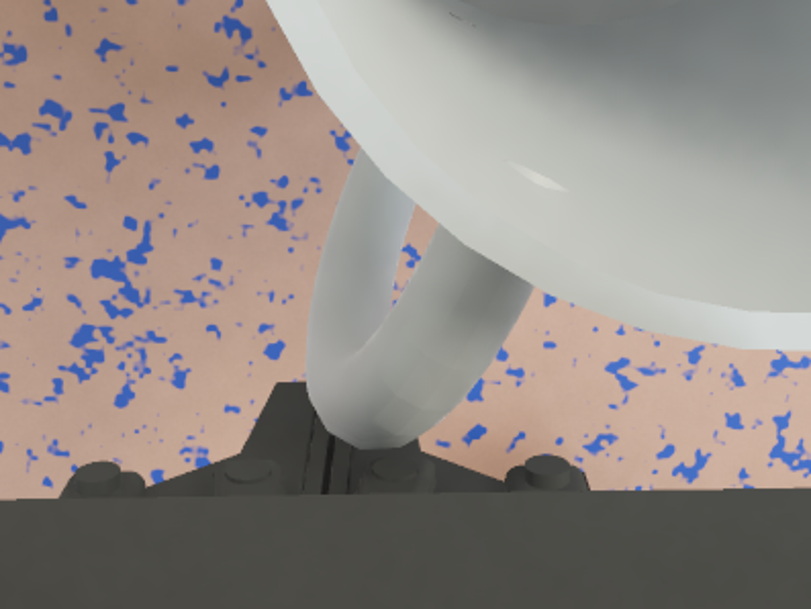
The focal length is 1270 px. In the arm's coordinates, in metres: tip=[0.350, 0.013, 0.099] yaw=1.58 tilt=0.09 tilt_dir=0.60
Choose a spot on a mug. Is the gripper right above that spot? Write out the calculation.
Mug: at (652, 3)
Spot straight below the gripper: (341, 254)
Offset right in the image ≈ 0.048 m
Offset up in the image ≈ 0.041 m
Image right, in the arm's axes = (cos(yaw), sin(yaw)) = (cos(1.58), sin(1.58)) = (-0.009, 1.000)
Image up, in the arm's axes = (-sin(yaw), cos(yaw)) = (-1.000, -0.009)
Move = offset right × image right + offset up × image up = 0.048 × (-0.009, 1.000) + 0.041 × (-1.000, -0.009) = (-0.041, 0.048) m
Target = tip + move = (0.350, 0.013) + (-0.041, 0.048) = (0.309, 0.061) m
Length of the move = √((-0.041)² + 0.048²) = 0.063 m
Lined up (within 0.02 m)? 0.063 ≥ 0.02, so no
